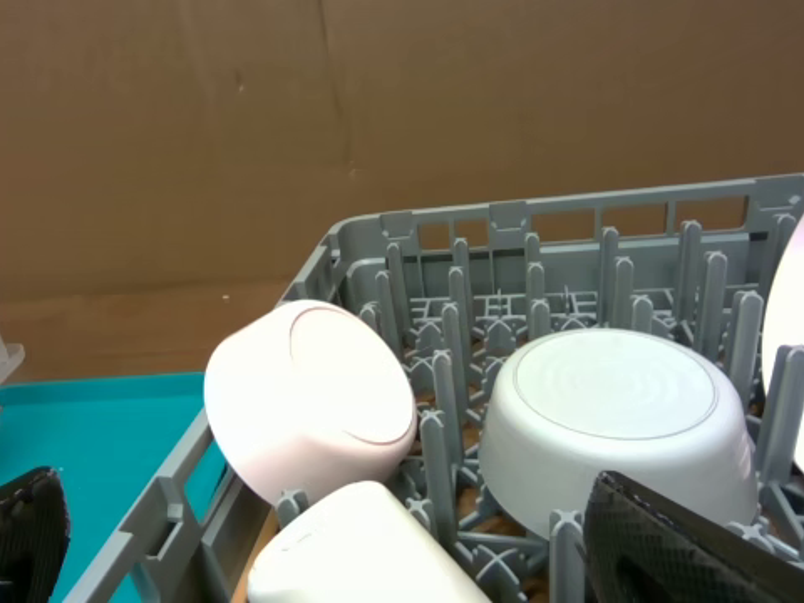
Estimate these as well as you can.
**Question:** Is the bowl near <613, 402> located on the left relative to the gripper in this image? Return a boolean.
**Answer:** false

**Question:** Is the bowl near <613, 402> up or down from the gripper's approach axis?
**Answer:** It's down.

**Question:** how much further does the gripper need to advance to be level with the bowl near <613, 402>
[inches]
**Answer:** Around 4.6 inches forward.

